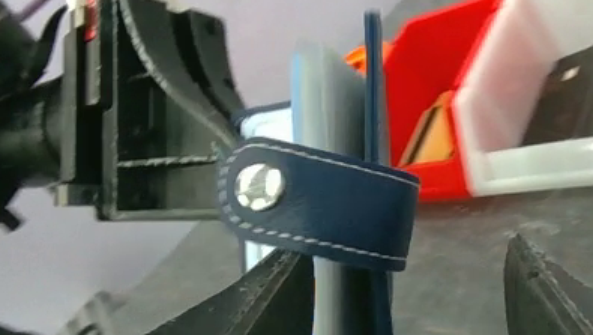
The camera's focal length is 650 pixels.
Pixel [104, 307] lies at roughly thirty-three inches from the camera.
Pixel [320, 175] is at a depth of five inches.
Given pixel [377, 178] and pixel [494, 175], the farther one from the lens is pixel [494, 175].
Looking through the camera, pixel [562, 86] is about eighteen inches away.
Pixel [457, 111] is at a depth of seventeen inches.
The estimated depth of pixel [270, 69] from the camera is thirty-six inches.
The 3D distance between pixel [562, 86] and pixel [104, 307] comes to twenty-four inches.
